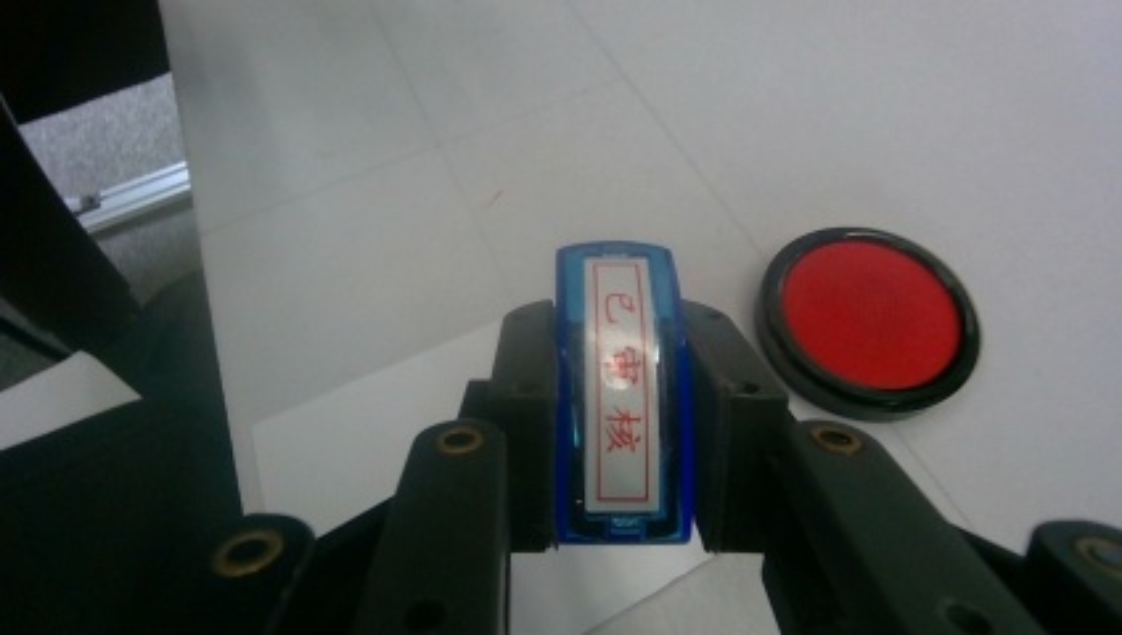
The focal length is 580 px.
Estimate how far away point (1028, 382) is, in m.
0.187
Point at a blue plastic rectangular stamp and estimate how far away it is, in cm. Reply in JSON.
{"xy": [625, 440], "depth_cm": 8.3}
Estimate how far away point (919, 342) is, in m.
0.183
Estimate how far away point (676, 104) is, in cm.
25.7
